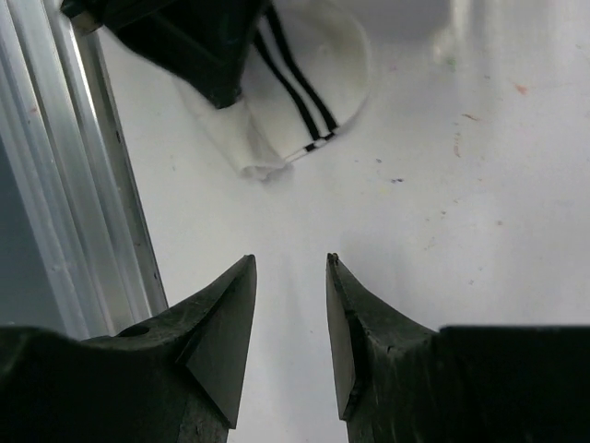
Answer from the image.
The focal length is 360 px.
Question: How far is the spot at pixel column 407, row 206 from me, looking through this camera (inches)?
Answer: 8.6 inches

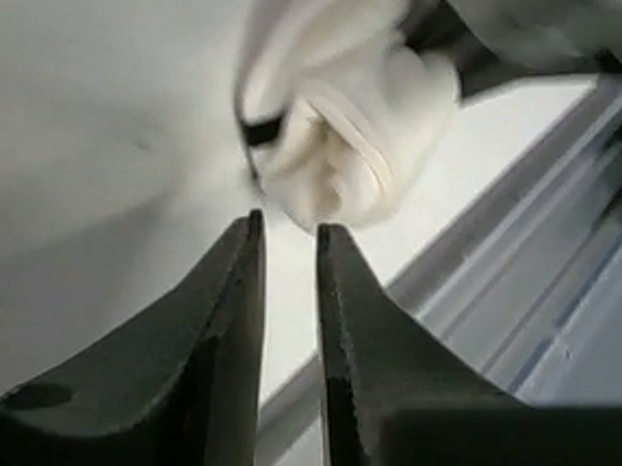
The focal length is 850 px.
Question: How far is the spot at pixel column 135, row 53 from me, looking through this camera (inches)?
Answer: 6.6 inches

